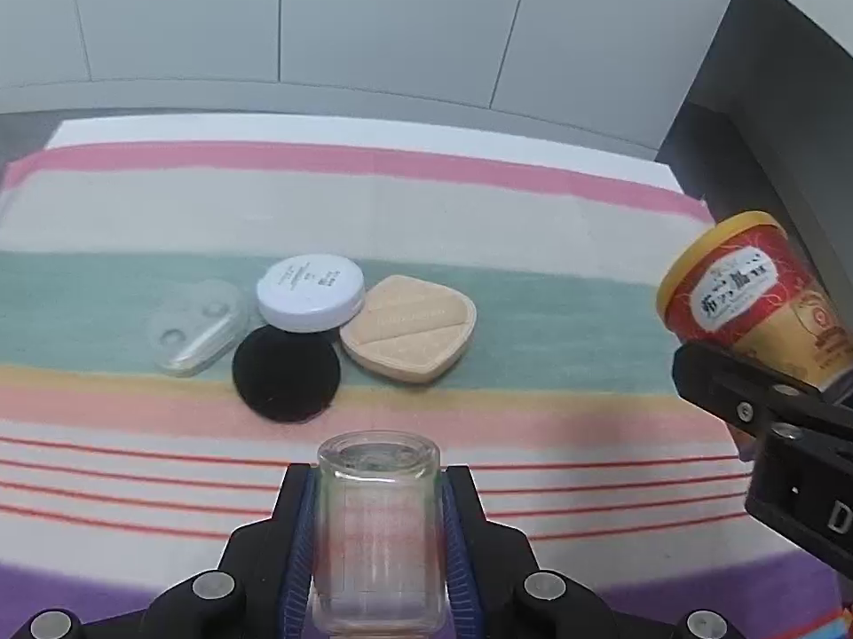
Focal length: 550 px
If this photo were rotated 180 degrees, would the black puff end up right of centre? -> yes
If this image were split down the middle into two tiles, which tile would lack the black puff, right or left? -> right
